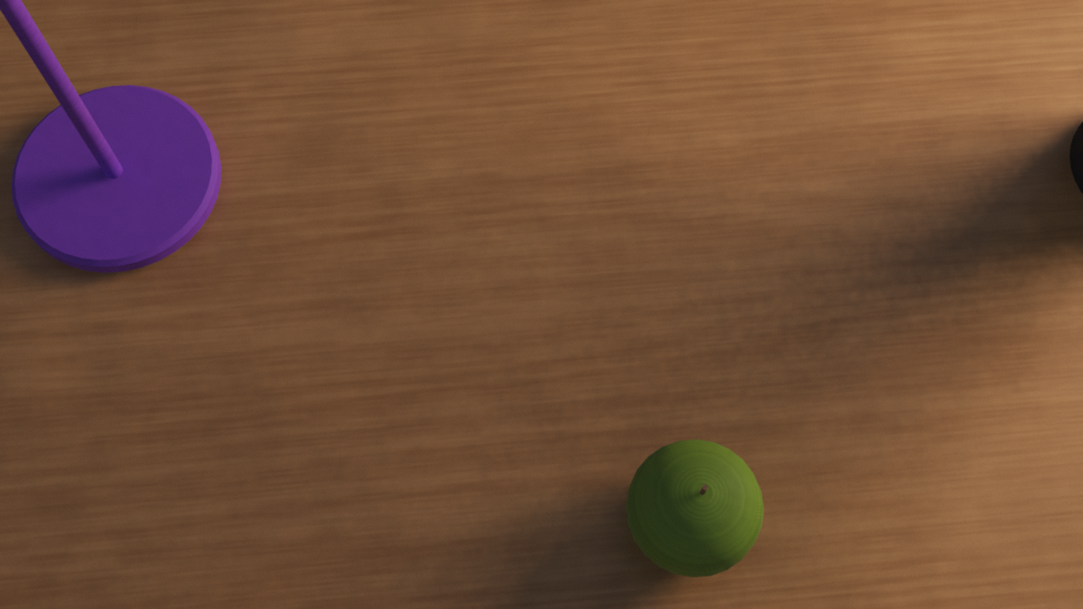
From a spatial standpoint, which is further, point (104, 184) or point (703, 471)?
point (104, 184)

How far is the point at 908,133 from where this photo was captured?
786mm

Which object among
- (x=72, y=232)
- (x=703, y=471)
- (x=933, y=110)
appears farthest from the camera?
(x=933, y=110)

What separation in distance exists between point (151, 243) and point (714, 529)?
13.90 inches

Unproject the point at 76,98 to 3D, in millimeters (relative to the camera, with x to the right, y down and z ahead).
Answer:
(-242, -107, 678)

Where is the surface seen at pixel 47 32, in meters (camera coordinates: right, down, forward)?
(-0.306, -0.168, 0.806)

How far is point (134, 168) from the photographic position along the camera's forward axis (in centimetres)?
75.6

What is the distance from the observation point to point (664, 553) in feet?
2.108

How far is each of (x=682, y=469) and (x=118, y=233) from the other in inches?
13.66

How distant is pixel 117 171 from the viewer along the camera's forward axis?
749 millimetres

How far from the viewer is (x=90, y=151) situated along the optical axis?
2.491ft

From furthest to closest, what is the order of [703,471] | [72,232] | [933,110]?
1. [933,110]
2. [72,232]
3. [703,471]

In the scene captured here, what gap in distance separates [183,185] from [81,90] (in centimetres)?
10.3

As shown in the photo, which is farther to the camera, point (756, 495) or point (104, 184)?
point (104, 184)

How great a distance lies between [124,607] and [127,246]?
0.200m

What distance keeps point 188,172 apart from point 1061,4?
1.803 feet

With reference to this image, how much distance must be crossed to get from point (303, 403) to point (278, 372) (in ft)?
0.077

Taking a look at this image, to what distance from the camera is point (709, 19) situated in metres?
0.815

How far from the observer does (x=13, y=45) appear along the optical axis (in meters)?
0.802

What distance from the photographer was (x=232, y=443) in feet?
2.326

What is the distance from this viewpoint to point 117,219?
743 millimetres

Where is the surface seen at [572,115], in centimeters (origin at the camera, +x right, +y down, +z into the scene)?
(1.8, -11.4, 78.8)

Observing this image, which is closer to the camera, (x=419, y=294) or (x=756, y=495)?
(x=756, y=495)
